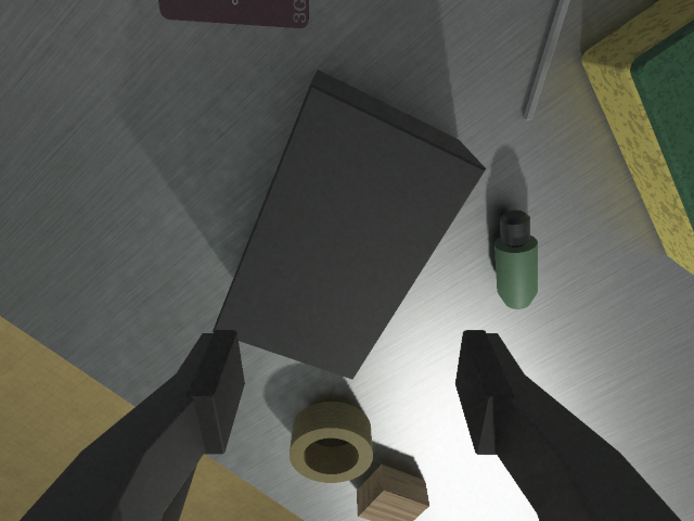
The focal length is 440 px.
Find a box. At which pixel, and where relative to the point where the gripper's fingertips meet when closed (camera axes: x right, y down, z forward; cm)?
[345,228], offset (-0.1, -4.2, 2.1)

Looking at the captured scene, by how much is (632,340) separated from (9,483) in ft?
5.99

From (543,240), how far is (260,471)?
8.88 inches

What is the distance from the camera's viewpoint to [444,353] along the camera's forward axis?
240 millimetres

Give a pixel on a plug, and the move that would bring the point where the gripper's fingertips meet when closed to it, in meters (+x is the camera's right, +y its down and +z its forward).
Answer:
(516,261), offset (0.073, -0.030, 0.055)

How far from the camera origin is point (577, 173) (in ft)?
0.63

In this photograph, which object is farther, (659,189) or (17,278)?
(17,278)

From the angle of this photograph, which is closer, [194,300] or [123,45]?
[123,45]

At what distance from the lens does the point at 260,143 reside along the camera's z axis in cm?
18.4

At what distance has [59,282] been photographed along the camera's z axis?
0.709 ft

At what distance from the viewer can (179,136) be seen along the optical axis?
7.16 inches

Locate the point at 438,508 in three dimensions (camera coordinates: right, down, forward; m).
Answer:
(0.065, 0.175, 0.309)

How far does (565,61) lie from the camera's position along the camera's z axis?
0.555 feet

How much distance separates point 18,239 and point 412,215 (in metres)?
0.18

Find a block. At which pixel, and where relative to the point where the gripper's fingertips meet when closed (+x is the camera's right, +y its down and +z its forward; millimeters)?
(392, 496), offset (27, 116, 136)

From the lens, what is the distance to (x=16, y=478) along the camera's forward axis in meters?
1.39

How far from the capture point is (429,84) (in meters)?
0.17

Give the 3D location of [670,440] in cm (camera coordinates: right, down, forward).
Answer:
(20.4, 11.3, 27.6)

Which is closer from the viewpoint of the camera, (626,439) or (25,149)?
(25,149)

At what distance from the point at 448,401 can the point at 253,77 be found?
0.660ft
